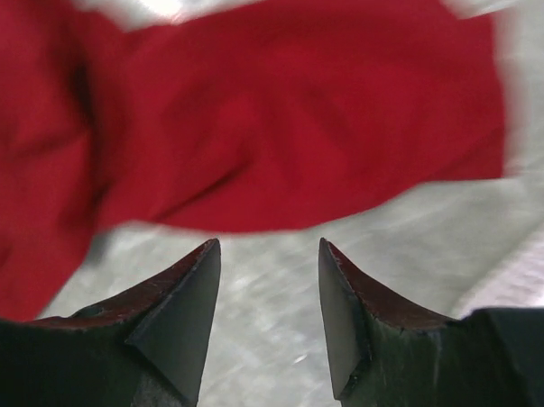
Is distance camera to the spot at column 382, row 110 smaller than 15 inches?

Yes.

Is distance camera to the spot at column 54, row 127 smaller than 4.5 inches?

No.

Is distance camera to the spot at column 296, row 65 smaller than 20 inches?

Yes.

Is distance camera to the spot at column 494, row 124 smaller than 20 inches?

Yes.

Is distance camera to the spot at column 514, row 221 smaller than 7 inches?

No.

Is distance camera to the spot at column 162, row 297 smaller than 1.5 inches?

No.

